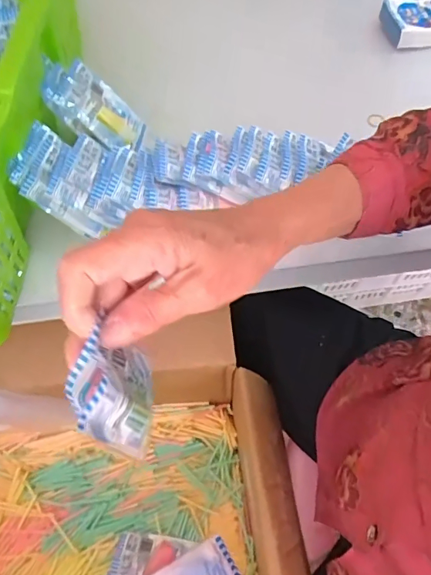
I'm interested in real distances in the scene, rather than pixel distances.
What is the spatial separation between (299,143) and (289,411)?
0.333 metres

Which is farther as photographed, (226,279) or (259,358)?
(259,358)

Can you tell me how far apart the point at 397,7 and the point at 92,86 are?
1.502ft

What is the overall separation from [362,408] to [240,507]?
0.251m

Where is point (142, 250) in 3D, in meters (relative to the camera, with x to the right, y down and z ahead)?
(-0.036, -0.018, 0.213)

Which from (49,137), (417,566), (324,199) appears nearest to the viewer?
(324,199)

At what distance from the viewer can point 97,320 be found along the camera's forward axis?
216 mm

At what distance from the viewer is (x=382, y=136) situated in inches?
12.27

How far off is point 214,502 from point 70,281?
0.475 metres

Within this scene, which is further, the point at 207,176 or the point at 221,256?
the point at 207,176

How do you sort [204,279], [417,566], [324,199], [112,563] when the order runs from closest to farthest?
[204,279] → [324,199] → [417,566] → [112,563]

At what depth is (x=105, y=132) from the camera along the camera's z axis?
0.470 metres

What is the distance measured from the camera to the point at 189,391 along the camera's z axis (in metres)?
0.607

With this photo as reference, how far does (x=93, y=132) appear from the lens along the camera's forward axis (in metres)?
0.460

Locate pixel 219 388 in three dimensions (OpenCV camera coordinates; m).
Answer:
(0.006, 0.142, 0.616)

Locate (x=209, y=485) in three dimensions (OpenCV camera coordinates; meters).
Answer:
(-0.008, 0.264, 0.588)

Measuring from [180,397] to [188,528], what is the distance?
163 millimetres

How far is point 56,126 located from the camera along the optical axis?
1.420 feet

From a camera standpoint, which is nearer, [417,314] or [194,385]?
[194,385]

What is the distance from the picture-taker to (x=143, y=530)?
57.6cm

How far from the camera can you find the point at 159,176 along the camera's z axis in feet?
1.379

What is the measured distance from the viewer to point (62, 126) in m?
0.436

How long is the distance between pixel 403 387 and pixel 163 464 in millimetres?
353
